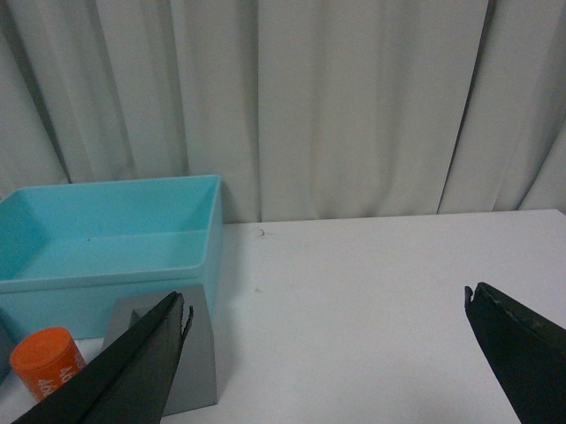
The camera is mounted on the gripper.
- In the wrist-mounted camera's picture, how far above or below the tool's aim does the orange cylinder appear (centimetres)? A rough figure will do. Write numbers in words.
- down by eighteen centimetres
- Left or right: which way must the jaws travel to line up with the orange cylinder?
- left
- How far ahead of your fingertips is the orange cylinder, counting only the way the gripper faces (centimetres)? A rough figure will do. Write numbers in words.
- twelve centimetres
